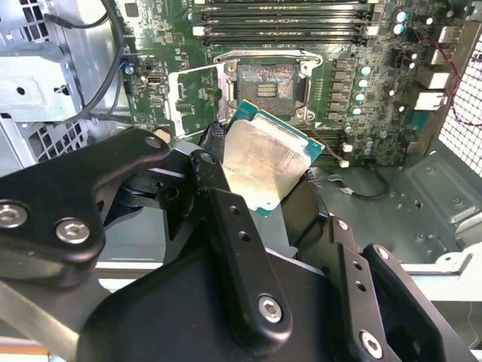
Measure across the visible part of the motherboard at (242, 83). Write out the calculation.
True size ≈ 30.1 cm
Opposite edges: (124, 83), (448, 83)
Size in pixels = 448 - 124 = 324 px
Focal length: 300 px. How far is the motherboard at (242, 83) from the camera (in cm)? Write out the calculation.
Depth = focal length × true size / size in pixels = 300 × 30.1 / 324 = 27.9 cm
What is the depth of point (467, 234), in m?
0.219
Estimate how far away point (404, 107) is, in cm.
30.1
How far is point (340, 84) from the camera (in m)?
0.287
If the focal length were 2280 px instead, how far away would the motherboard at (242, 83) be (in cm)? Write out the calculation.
Depth = focal length × true size / size in pixels = 2280 × 30.1 / 324 = 211.8 cm
